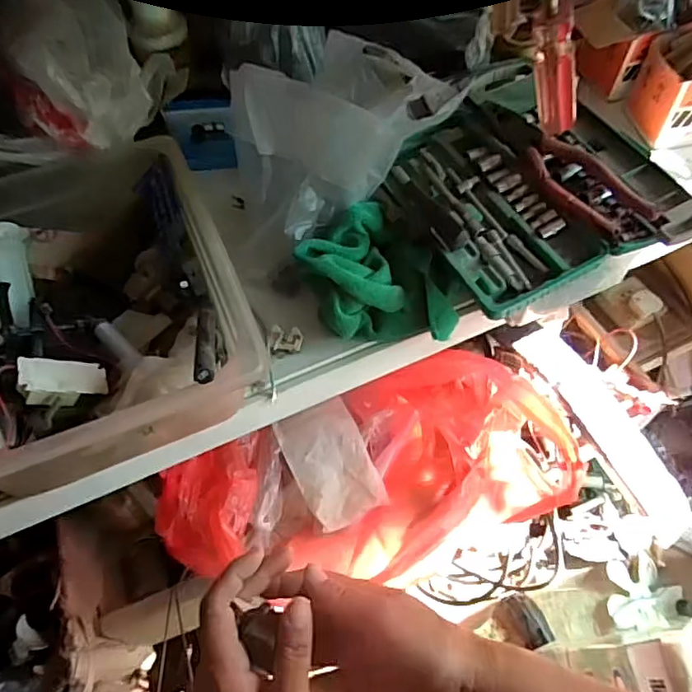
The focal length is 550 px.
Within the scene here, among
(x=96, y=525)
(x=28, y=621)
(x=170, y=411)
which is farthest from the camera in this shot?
(x=96, y=525)

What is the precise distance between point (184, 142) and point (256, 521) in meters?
0.43

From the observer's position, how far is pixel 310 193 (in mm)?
498

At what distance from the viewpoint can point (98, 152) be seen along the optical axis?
545 mm

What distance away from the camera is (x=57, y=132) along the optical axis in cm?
52.5

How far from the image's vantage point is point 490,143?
21.40 inches

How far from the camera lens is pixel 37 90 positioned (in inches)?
19.87

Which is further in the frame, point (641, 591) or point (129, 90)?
point (641, 591)

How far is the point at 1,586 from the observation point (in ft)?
2.19

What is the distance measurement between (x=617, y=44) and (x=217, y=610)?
0.76 meters

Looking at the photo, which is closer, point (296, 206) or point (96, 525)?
point (296, 206)

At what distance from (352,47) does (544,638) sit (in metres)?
1.26

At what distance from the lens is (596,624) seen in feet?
4.15

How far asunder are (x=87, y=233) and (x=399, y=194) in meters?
0.34

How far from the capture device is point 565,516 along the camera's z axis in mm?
1315

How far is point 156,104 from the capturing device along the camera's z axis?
613mm

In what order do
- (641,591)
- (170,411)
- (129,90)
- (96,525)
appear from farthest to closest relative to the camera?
(641,591), (96,525), (129,90), (170,411)

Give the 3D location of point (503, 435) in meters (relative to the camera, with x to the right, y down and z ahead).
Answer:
(0.198, 0.112, 0.693)

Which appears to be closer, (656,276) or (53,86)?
(53,86)

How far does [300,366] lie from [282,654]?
0.825 feet

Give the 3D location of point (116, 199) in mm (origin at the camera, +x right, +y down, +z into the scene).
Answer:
(-240, -153, 577)

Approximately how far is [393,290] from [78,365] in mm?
275

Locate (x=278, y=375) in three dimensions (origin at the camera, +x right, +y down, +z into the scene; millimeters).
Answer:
(-63, 27, 513)
